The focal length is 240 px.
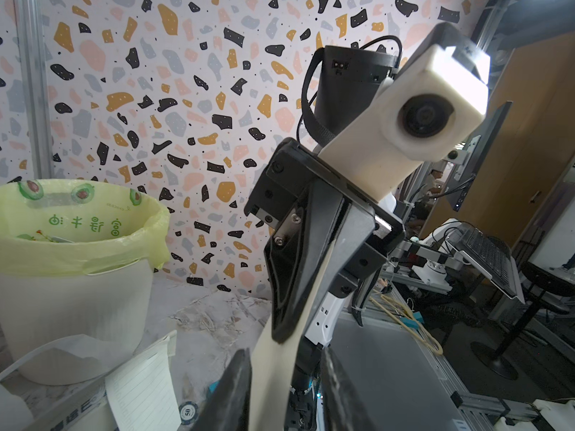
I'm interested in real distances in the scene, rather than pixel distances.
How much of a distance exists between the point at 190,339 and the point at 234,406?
617 millimetres

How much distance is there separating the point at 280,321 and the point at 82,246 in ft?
1.225

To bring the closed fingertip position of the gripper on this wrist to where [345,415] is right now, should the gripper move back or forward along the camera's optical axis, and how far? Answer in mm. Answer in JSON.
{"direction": "back", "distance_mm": 32}

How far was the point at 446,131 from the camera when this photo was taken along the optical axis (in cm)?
11.0

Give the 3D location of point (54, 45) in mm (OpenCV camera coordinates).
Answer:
(-557, -381, 594)

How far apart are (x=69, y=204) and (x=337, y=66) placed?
59.0 centimetres

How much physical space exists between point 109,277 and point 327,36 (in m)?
0.693

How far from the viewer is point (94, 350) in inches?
11.38

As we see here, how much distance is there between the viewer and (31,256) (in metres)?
0.324

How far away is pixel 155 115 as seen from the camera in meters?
0.660

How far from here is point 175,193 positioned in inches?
28.58

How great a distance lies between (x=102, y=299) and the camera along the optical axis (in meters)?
0.397

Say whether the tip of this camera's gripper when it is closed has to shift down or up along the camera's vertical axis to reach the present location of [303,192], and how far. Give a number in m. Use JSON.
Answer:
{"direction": "up", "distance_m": 0.067}

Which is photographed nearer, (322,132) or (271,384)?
(271,384)

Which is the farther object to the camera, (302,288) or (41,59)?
(41,59)

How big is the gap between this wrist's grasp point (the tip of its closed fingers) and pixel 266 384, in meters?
0.014

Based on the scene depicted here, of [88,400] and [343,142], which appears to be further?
[88,400]

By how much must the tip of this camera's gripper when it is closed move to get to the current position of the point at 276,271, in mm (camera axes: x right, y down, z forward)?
(-7, -22, 51)

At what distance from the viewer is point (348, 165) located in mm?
156

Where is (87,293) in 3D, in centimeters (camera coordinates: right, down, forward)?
(-31.4, 11.6, 37.8)

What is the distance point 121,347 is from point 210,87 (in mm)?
601

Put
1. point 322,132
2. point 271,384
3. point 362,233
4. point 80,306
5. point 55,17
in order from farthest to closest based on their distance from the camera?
1. point 55,17
2. point 80,306
3. point 322,132
4. point 362,233
5. point 271,384

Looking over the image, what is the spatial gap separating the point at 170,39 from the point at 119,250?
0.513 meters

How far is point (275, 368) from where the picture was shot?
98 mm

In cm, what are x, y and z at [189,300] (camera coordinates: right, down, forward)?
(-28.7, 23.6, 70.4)

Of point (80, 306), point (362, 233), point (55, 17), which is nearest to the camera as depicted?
point (362, 233)

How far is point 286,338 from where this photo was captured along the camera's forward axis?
0.104 meters
